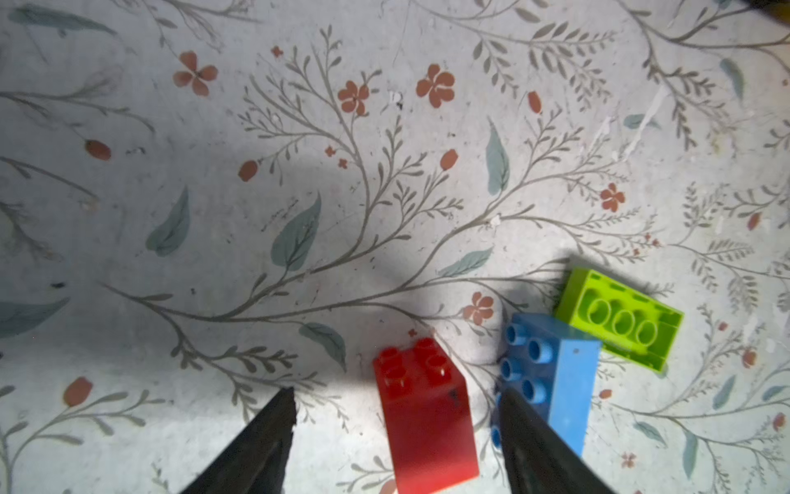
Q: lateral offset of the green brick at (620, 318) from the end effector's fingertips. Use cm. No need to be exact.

Right 11 cm.

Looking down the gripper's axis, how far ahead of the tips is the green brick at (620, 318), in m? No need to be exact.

0.05 m.

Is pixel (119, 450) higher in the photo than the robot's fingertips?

No.

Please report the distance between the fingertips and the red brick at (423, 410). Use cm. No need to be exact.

1 cm.

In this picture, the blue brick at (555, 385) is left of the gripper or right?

Right.

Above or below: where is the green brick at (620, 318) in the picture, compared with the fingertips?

Above.

